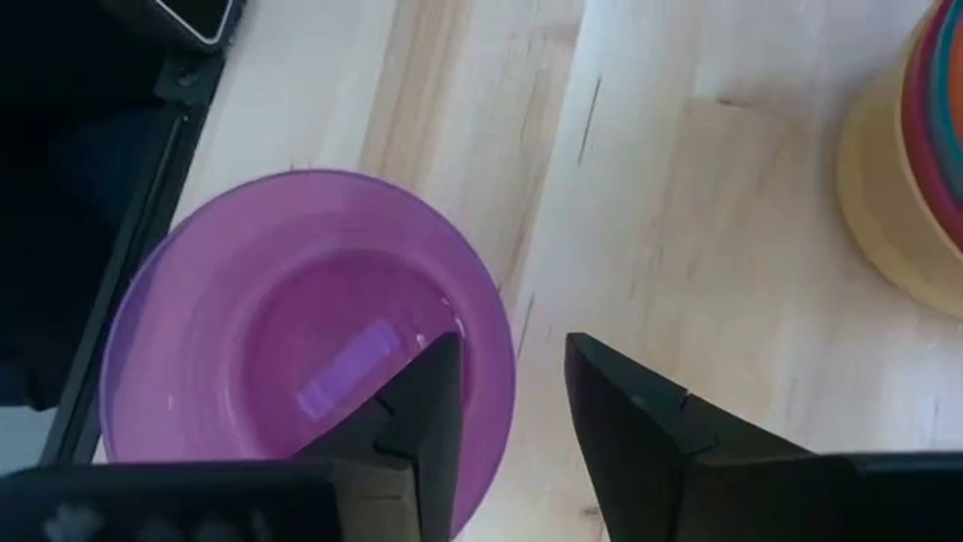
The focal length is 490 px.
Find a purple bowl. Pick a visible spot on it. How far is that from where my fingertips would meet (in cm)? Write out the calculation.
Where the fingertips would meet: pixel (530, 355), depth: about 10.9 cm
Purple bowl: pixel (301, 339), depth: about 17.8 cm
Ahead = object depth - fingertip depth = 17.8 - 10.9 = 6.9 cm
Right of the fingertips: about -7.6 cm
Down from the fingertips: about 0.6 cm
Straight-line distance = sqrt(ahead^2 + right^2 + down^2) = sqrt(6.9^2 + (-7.6)^2 + 0.6^2) = 10.3 cm
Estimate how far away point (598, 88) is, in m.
0.183
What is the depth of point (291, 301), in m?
0.180
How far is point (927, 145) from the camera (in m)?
0.119
